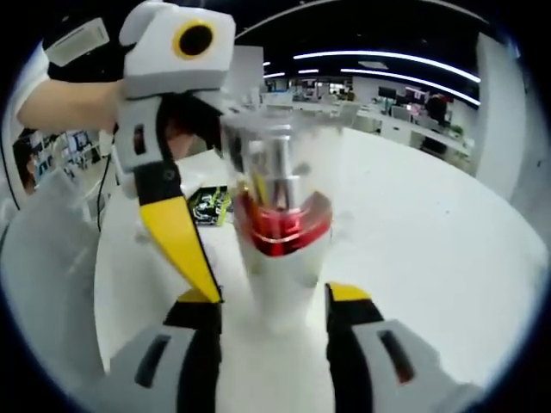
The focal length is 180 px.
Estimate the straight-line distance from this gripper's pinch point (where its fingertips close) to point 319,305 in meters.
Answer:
0.062

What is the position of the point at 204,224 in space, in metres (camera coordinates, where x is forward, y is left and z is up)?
(0.264, 0.107, -0.029)

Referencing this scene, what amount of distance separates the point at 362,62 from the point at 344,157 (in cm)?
547.0

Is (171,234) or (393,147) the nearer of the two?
(171,234)

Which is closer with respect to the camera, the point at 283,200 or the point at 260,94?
the point at 283,200

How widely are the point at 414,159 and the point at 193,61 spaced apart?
750 mm

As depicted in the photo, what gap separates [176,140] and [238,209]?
101mm

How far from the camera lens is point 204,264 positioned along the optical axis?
0.076 m

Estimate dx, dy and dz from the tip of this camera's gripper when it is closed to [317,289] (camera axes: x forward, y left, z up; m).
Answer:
(0.044, -0.034, -0.033)

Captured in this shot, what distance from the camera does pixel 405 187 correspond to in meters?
0.347

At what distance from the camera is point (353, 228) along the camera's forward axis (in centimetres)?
24.7

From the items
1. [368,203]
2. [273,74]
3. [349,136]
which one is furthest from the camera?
[273,74]

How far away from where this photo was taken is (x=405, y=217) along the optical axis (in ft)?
0.845

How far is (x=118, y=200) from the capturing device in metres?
0.346

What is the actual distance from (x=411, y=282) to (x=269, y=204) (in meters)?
0.212

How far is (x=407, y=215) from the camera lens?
261 mm

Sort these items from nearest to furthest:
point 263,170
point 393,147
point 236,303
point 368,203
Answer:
point 263,170 → point 236,303 → point 368,203 → point 393,147

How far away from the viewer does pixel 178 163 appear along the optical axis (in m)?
0.526

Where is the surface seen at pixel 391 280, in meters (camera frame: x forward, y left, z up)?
(0.166, -0.138, -0.087)

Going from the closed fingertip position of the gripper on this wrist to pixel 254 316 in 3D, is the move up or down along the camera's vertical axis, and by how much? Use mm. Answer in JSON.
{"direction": "down", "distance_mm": 51}

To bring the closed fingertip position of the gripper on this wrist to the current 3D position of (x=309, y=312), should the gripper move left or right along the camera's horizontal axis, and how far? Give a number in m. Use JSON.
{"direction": "right", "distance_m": 0.023}

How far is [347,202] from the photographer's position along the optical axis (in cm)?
30.2

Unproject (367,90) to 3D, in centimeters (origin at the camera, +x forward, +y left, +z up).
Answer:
(393.6, -269.6, 333.2)

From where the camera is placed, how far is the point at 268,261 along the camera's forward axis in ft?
0.227

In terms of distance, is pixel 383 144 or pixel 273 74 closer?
pixel 383 144

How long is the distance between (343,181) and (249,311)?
0.319 metres

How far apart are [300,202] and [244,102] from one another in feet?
14.771
